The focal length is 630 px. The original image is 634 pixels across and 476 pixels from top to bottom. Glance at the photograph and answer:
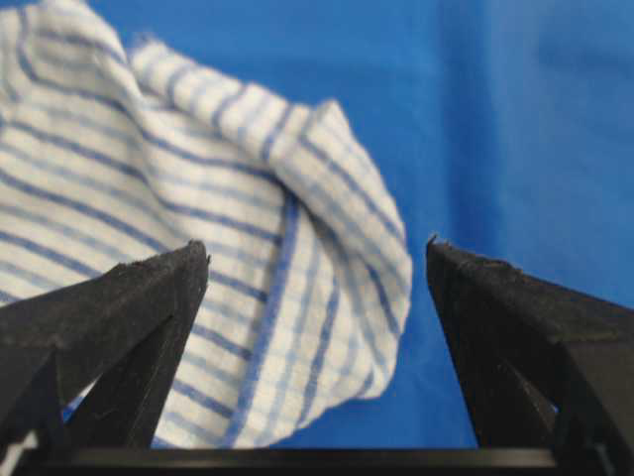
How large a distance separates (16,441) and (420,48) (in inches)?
12.10

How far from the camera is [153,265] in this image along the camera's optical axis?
140 millimetres

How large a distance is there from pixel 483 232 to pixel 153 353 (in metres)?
0.216

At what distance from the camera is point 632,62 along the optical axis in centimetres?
34.5

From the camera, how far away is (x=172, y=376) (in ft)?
0.471

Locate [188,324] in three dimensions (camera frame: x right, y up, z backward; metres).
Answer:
(-0.029, -0.022, -0.153)

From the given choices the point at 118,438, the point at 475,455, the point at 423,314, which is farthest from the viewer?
the point at 423,314

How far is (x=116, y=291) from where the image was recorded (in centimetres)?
12.0

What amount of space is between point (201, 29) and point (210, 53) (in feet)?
0.053

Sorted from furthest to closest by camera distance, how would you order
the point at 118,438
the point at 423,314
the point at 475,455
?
the point at 423,314 > the point at 118,438 > the point at 475,455

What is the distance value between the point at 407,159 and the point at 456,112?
0.124 ft

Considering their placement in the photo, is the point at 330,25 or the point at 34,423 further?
the point at 330,25

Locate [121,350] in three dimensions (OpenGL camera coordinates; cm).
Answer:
(-3.3, -2.1, -11.3)

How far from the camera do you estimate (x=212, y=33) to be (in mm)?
344

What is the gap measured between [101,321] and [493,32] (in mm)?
308

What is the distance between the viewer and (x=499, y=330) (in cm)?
11.1

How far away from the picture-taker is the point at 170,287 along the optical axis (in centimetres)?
13.8

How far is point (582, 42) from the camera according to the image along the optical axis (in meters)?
0.349

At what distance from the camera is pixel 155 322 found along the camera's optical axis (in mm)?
129

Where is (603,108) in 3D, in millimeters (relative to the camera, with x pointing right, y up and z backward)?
(159, 66, -334)

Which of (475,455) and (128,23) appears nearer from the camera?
(475,455)

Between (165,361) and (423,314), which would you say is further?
(423,314)

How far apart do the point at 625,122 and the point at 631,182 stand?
3.5cm
